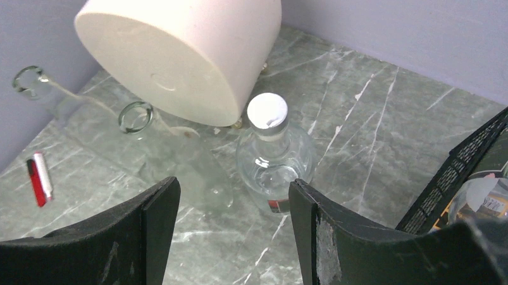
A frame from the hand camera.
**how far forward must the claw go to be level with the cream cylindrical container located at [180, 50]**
0.186 metres ahead.

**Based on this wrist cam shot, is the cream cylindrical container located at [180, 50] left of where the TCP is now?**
yes

